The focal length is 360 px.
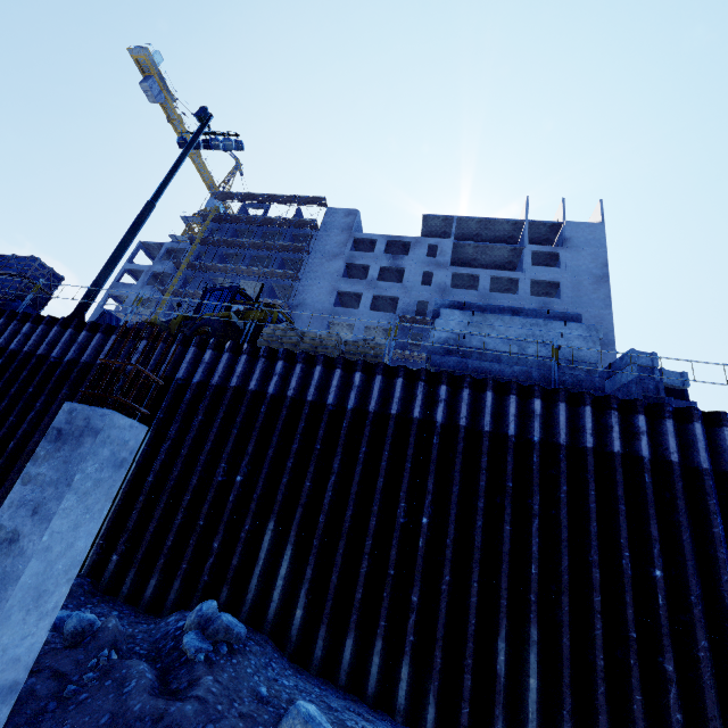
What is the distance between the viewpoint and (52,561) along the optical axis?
3453mm

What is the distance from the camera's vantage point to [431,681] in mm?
5961

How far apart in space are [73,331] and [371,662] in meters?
11.2

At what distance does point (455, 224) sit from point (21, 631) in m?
46.0

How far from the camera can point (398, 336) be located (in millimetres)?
36688

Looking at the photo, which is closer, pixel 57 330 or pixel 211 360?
pixel 211 360

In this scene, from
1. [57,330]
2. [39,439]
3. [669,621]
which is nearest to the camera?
[669,621]

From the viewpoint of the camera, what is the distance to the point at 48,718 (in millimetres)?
4078

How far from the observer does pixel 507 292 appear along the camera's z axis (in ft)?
135

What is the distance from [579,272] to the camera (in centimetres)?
3759

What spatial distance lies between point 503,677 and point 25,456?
11100 mm

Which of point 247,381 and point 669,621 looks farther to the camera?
point 247,381

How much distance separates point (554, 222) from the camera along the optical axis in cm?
4122

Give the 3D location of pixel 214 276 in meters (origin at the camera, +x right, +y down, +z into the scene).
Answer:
(-17.82, -10.37, 43.38)

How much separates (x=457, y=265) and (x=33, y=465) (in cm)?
4565

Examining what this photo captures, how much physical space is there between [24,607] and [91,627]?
2.70 metres

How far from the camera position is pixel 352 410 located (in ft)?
27.1

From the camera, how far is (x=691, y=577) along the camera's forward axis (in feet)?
20.3

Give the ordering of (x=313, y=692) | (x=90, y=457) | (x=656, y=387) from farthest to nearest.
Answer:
(x=656, y=387) → (x=313, y=692) → (x=90, y=457)

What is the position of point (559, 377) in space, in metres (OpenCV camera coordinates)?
(4.69, 0.31, 8.75)

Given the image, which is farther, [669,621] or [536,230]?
[536,230]

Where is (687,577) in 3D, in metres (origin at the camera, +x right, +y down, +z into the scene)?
(5.50, 3.63, 6.19)

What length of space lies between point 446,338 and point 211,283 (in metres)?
41.7
